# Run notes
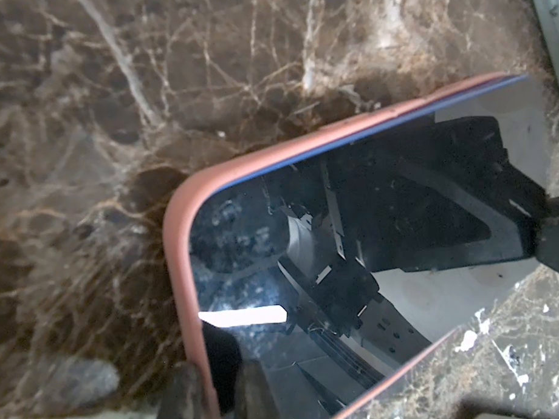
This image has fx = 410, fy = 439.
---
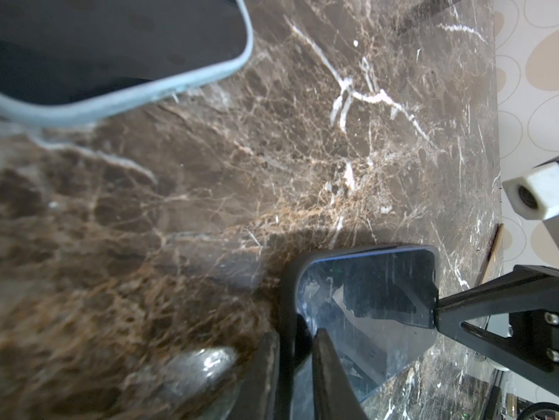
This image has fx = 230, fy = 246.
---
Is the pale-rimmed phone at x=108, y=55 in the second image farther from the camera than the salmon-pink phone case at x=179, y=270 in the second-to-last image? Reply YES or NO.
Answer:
NO
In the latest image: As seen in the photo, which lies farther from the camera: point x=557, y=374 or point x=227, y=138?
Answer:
point x=557, y=374
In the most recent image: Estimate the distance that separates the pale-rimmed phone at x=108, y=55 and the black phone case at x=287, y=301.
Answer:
approximately 91 mm
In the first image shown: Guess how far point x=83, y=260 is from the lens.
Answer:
approximately 84 mm
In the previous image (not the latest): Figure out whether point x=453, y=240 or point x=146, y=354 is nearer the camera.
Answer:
point x=146, y=354
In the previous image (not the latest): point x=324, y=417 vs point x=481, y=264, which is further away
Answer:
point x=481, y=264
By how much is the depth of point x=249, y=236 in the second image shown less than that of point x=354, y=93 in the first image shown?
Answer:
33 mm
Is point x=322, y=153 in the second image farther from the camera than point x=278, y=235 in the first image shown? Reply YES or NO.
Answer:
YES
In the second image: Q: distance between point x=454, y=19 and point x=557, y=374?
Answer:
approximately 341 mm
